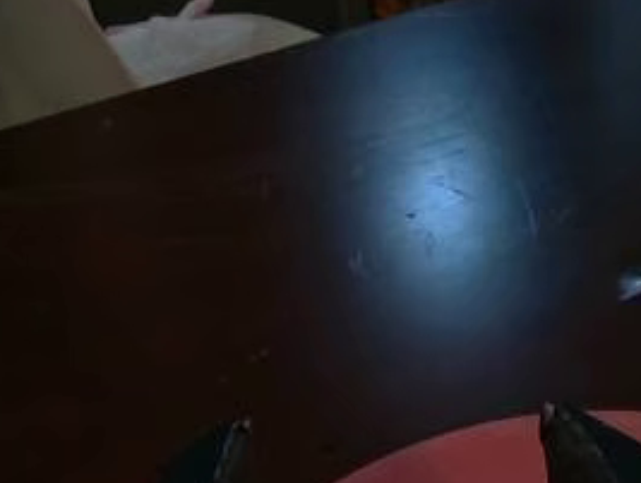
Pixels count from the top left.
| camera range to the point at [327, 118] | 44.3 centimeters |
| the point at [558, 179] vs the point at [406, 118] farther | the point at [406, 118] |
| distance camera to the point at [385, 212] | 37.5 centimeters |
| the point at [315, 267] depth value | 35.3 centimeters |
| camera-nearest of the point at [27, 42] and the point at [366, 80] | the point at [366, 80] |
